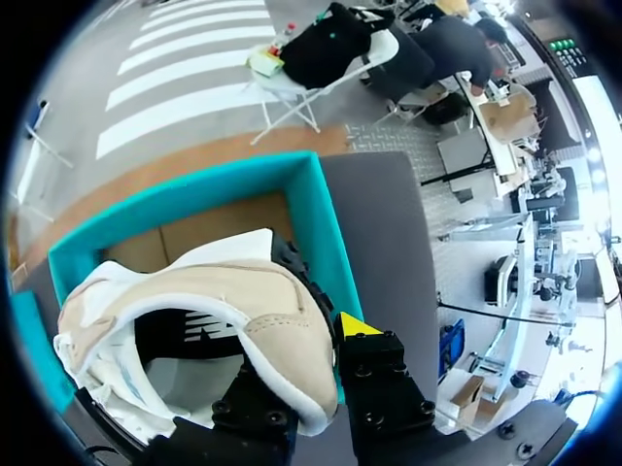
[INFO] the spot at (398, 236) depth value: 422 mm
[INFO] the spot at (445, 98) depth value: 1353 mm
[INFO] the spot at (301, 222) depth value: 280 mm
